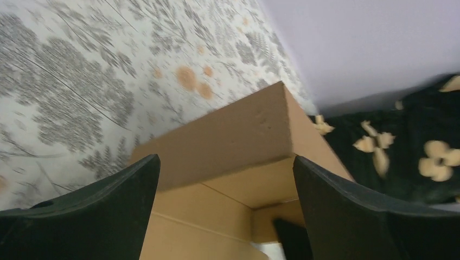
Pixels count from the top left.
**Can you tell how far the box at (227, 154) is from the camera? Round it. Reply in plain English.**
That's 17 centimetres.

